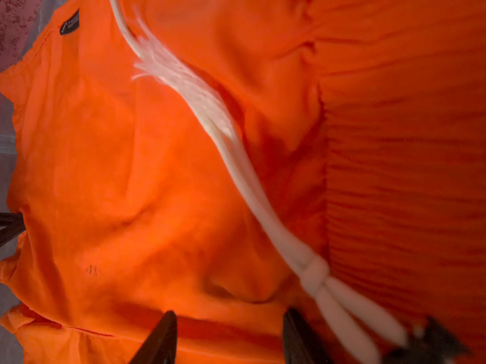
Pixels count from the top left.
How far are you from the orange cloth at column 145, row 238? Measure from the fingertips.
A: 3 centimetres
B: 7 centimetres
B
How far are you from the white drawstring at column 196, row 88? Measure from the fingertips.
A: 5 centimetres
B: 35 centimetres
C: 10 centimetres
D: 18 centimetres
C
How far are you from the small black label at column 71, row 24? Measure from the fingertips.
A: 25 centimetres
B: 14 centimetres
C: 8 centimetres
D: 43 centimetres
A
